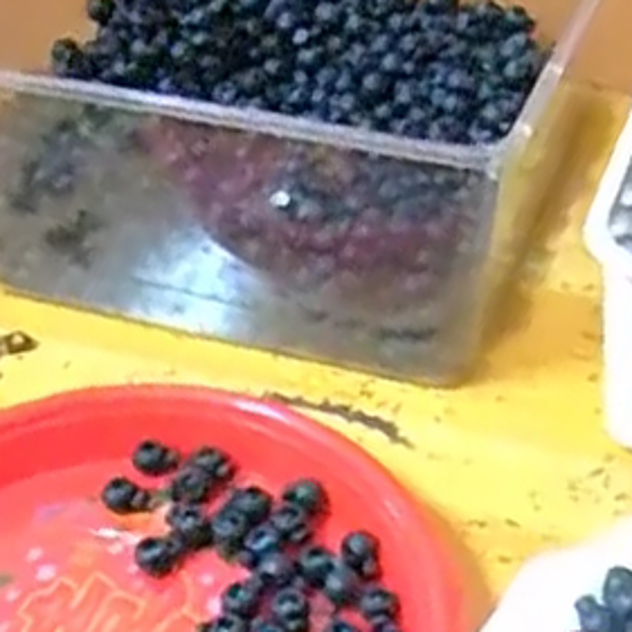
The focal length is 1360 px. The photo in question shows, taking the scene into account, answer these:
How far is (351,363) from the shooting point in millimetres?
639

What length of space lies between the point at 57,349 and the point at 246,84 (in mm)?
188

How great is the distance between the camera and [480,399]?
0.620 m

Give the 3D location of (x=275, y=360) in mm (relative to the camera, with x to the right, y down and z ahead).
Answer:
(-19, 21, 642)

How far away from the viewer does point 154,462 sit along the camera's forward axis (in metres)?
0.582

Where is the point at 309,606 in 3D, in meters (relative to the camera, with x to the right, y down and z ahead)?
(-0.003, 0.110, 0.515)

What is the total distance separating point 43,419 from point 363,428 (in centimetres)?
14.0

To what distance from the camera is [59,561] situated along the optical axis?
54.9 centimetres

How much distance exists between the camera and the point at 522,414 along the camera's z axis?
609mm

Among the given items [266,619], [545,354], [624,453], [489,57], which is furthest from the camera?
[489,57]

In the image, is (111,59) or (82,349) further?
(111,59)

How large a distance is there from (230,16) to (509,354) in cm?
25.8

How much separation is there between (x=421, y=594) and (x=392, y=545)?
2.7cm

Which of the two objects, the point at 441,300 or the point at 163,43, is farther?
the point at 163,43

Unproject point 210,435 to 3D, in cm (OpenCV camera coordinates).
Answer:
(-4.6, 5.2, 58.8)

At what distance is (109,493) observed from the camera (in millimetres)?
567

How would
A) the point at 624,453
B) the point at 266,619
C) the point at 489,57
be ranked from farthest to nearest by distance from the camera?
the point at 489,57 > the point at 624,453 > the point at 266,619

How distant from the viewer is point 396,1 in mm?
772

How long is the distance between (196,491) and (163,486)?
1.6cm

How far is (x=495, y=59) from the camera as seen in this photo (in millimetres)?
734

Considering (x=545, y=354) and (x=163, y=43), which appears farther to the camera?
(x=163, y=43)

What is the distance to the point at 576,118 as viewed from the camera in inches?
28.92

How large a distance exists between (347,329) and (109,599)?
0.177 m
